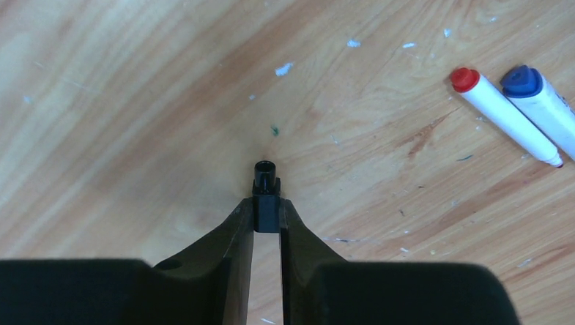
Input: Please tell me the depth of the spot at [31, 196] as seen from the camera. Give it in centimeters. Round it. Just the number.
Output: 13
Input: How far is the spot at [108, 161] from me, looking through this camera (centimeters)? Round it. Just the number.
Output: 13
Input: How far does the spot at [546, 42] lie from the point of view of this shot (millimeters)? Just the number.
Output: 123
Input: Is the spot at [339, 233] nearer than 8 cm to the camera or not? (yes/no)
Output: no
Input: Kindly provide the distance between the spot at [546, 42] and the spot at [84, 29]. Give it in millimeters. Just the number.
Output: 165
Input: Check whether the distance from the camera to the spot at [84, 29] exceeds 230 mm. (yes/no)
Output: no
